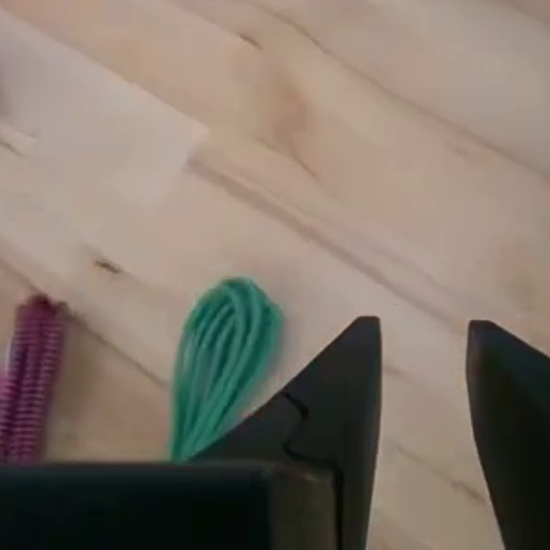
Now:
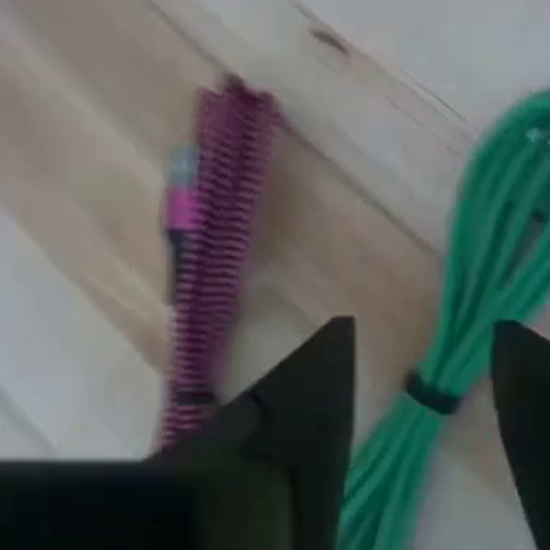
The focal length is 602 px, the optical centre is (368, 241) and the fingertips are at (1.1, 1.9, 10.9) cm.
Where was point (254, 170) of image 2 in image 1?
[52, 351]
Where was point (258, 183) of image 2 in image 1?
[54, 359]
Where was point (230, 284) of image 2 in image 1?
[32, 429]
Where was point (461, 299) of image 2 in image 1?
[180, 411]
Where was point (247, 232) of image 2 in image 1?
[45, 393]
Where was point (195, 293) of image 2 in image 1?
[6, 438]
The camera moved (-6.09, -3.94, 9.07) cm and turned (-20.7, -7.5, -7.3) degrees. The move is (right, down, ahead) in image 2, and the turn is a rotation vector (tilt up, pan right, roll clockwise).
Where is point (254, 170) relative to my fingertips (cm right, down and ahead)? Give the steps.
In image 1: (52, 351)
Lens distortion: small
Corrected for the turn = (52, 351) rotated by (20.7, 7.5, 7.3) degrees = (147, 97)
Shift in x = 147 - 254 = -107 px
Pixels from centre = 147 - 368 = -221 px
Depth = (focal length * move right - pixels from centre * move ahead) / shift = (602 * (-6.09) - (-221) * 9.07) / (-107) = (-3666.18 - (-2004.47)) / (-107) = -1661.71 / (-107) = 15.5 cm
Right of the camera = (x - centre x) * depth / focal length = (254 - 368) * 15.5 / 602 = -2.9 cm
Down from the camera = (y - centre y) * depth / focal length = (170 - 241) * 15.5 / 602 = -1.8 cm
From the fingertips = (right, down, depth) - fingertips = (-2.9, -1.8, 15.5) - (1.1, 1.9, 10.9) = (-4.0, -3.7, 4.6) cm
Would closing now pinch that exact spot? no
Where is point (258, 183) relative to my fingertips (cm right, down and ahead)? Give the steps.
In image 1: (54, 359)
Lens distortion: small
Corrected for the turn = (54, 359) rotated by (20.7, 7.5, 7.3) degrees = (149, 105)
Shift in x = 149 - 258 = -109 px
Pixels from centre = 149 - 368 = -219 px
Depth = (focal length * move right - pixels from centre * move ahead) / shift = (602 * (-6.09) - (-219) * 9.07) / (-109) = (-3666.18 - (-1986.33)) / (-109) = -1679.85 / (-109) = 15.4 cm
Right of the camera = (x - centre x) * depth / focal length = (258 - 368) * 15.4 / 602 = -2.8 cm
Down from the camera = (y - centre y) * depth / focal length = (183 - 241) * 15.4 / 602 = -1.5 cm
From the fingertips = (right, down, depth) - fingertips = (-2.8, -1.5, 15.4) - (1.1, 1.9, 10.9) = (-3.9, -3.4, 4.5) cm
Would closing now pinch that exact spot? no
